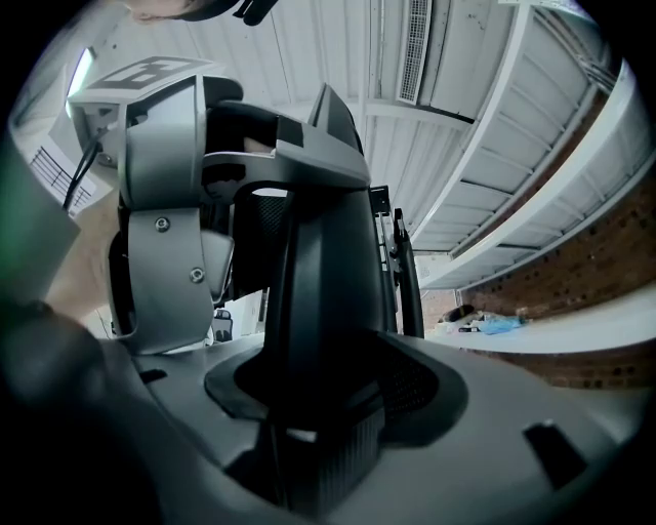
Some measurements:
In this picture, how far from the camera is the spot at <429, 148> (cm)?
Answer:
139 cm
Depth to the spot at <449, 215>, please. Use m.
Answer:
0.98 m
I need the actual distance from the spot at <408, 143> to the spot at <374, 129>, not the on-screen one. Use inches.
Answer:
17 in
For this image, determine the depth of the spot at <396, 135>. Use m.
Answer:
1.34 m
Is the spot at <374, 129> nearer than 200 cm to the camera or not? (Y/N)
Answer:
Y
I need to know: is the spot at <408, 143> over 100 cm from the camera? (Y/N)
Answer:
Y
